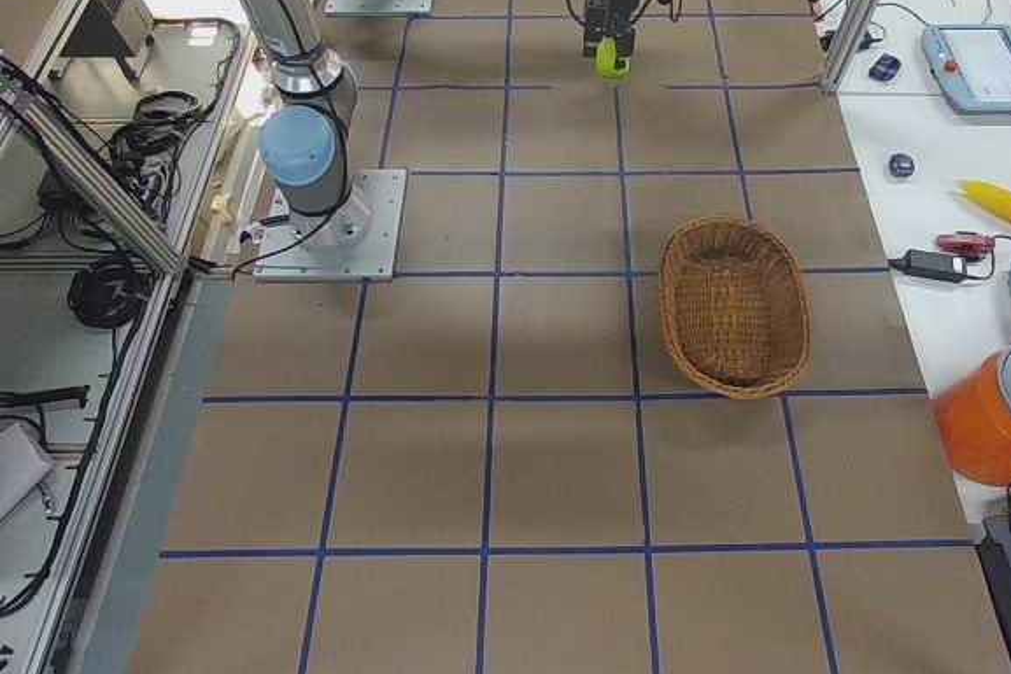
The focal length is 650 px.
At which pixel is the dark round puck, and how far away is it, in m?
(899, 165), 1.387 m
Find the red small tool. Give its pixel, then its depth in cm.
(964, 244), 127.4 cm
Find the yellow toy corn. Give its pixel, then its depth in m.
(1004, 203), 1.304 m
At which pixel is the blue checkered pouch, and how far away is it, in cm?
(887, 67), 152.2 cm
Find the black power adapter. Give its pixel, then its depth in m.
(917, 263), 1.257 m
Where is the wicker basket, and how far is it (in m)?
(735, 296), 1.136 m
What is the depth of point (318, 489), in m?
0.991
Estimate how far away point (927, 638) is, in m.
0.885
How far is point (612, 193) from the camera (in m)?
1.271
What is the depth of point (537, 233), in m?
1.230
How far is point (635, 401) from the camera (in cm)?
105.8
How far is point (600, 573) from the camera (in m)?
0.931
